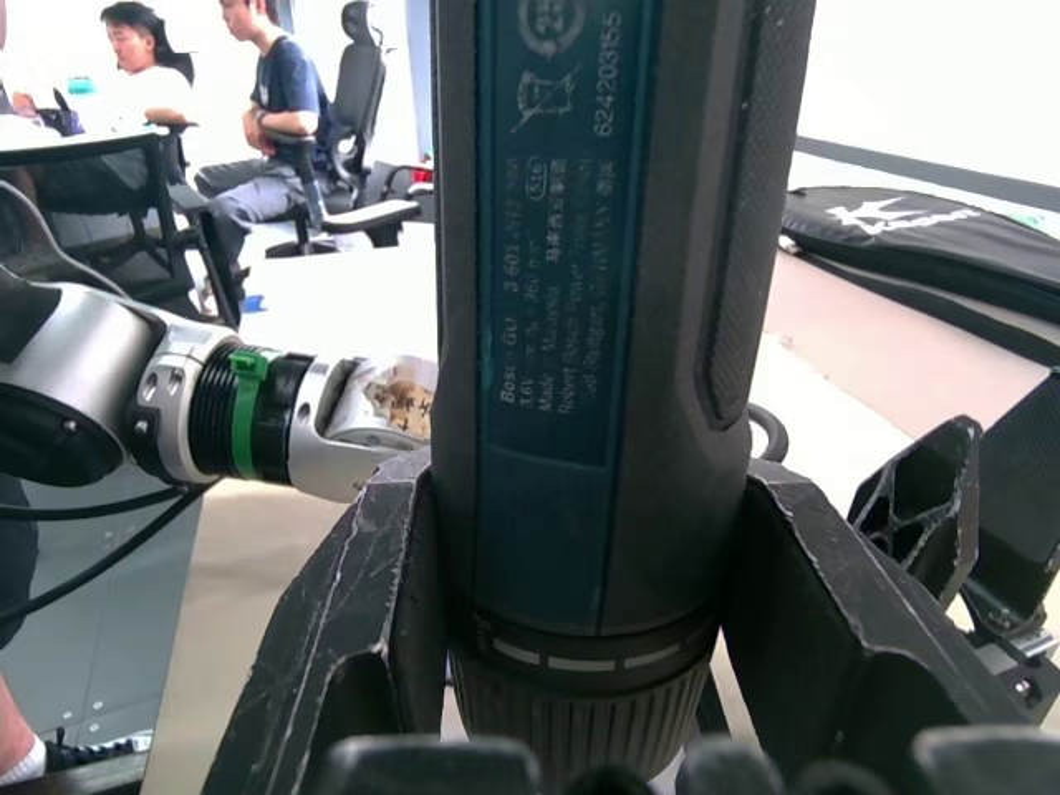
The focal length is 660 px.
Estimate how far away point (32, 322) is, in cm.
24.3
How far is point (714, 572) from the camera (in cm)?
7.6
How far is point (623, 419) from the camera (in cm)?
6.3
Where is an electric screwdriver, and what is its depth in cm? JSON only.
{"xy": [616, 133], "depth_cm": 5.7}
